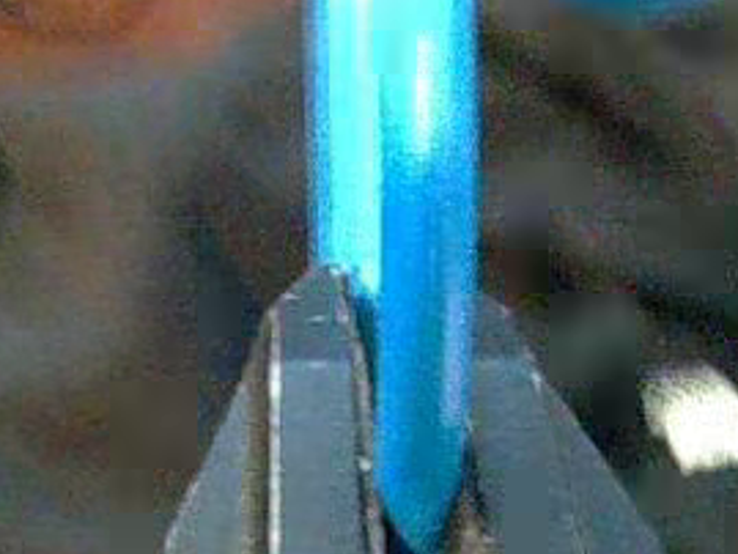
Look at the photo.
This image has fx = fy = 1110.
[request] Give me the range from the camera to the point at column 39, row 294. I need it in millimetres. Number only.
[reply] 218
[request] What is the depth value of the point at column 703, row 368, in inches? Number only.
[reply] 9.4
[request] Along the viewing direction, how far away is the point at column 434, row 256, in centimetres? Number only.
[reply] 6.7
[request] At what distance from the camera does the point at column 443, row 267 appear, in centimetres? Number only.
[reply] 6.7
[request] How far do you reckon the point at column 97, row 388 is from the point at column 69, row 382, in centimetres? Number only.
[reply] 0.5
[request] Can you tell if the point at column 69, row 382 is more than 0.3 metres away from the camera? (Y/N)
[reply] N.
